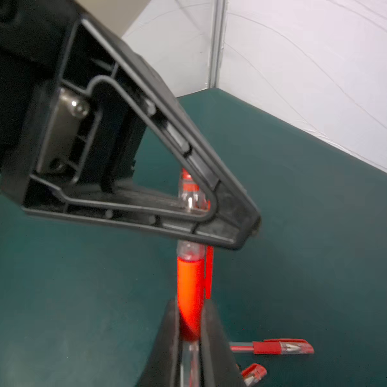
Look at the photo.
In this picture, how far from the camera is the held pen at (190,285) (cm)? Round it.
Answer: 9 cm.
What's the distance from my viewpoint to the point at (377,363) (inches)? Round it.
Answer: 10 in.
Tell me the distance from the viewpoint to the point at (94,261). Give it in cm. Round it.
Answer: 31 cm.
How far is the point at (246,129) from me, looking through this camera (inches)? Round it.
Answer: 24 in.
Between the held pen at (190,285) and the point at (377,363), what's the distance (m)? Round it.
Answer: 0.30 m.
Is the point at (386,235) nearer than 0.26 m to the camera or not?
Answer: Nope.
